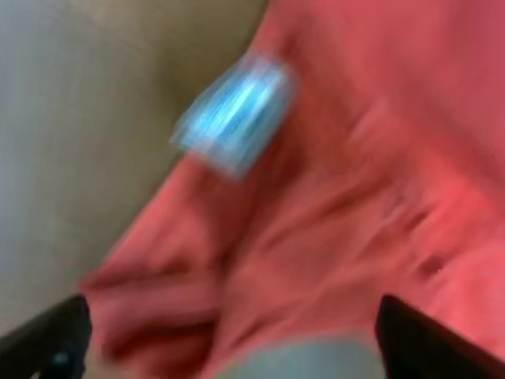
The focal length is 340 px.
which way to nudge the arm for the red cloth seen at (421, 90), left or right

right

How far in front of the end effector tip, along its axis, is the red cloth (cm)?

around 8.2 cm

